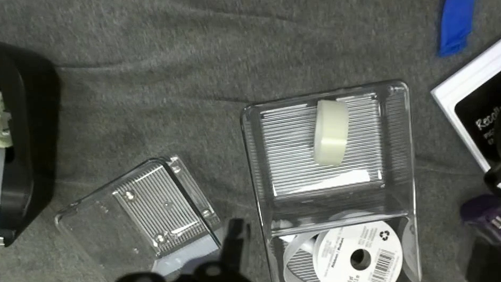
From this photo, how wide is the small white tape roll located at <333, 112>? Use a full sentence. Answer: The real width of the small white tape roll located at <333, 112> is roughly 2.7 centimetres.
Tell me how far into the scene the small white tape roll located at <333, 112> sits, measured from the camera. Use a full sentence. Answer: The small white tape roll located at <333, 112> appears at a camera distance of 30.7 centimetres.
